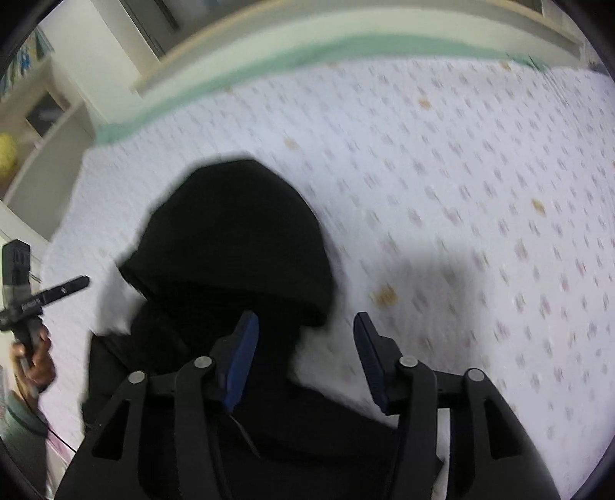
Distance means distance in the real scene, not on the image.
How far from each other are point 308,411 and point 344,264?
5.73 inches

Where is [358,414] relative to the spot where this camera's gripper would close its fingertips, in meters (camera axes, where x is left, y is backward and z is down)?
(-0.041, -0.037, 0.100)

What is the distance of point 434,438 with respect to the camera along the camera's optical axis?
0.04 meters

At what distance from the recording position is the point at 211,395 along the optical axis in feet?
0.20

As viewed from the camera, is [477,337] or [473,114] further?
[473,114]

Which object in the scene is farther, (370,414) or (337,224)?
(337,224)

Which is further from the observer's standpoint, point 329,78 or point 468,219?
point 329,78

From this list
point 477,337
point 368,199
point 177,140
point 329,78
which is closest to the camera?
point 477,337

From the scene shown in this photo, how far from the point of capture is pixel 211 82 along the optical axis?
0.49 metres

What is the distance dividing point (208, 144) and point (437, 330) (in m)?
0.47

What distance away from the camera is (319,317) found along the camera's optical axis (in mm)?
204

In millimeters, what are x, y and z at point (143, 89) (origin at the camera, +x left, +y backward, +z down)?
(544, -485, -549)

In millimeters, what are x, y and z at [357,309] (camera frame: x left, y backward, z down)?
(-44, -211, 50)

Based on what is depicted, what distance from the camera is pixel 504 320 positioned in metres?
0.16

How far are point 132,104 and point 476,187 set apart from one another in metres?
1.00

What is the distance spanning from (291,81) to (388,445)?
57.4 cm

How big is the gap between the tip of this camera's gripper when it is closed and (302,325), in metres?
0.09

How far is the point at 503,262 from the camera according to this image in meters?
0.18

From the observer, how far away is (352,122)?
0.30 meters

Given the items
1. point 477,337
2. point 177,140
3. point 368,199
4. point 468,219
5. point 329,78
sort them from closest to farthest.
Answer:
point 477,337
point 468,219
point 368,199
point 329,78
point 177,140

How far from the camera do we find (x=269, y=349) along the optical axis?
20.5 cm

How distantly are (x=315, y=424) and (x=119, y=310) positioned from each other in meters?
0.37

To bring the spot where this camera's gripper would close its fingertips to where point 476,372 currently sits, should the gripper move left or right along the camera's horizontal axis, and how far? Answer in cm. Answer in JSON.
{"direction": "right", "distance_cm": 6.1}

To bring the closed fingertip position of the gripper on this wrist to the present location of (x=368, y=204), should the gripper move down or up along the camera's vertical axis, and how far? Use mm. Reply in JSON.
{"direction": "up", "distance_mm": 93}

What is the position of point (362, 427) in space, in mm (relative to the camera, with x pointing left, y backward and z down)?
(-45, -158, 145)

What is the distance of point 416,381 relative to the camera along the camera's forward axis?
63 mm

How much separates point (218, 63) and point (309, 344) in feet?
2.26
